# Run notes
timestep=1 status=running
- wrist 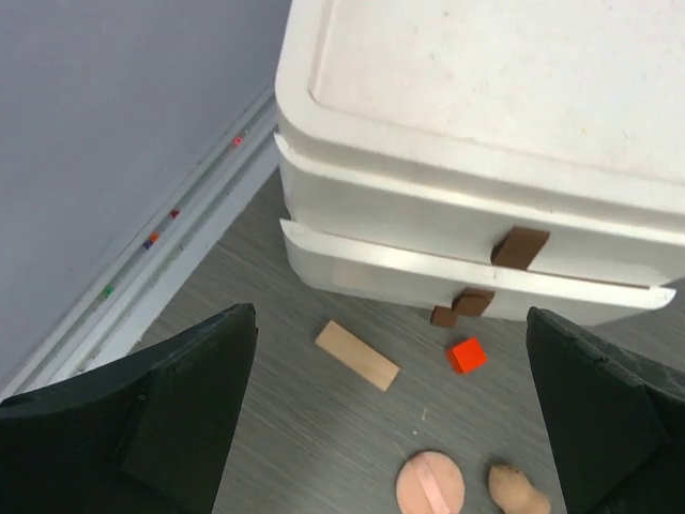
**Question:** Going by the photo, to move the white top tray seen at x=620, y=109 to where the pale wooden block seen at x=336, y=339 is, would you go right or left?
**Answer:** left

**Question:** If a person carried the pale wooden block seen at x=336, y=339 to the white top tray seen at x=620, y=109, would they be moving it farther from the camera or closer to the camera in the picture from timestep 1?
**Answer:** closer

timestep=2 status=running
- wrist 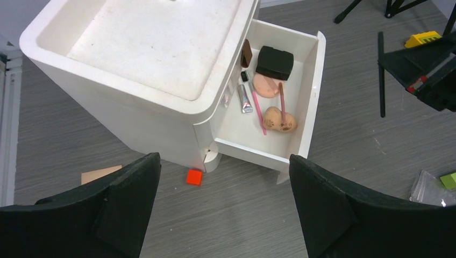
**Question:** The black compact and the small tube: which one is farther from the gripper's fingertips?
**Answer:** black compact

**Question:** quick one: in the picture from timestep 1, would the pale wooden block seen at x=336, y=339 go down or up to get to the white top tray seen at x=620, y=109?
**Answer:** up

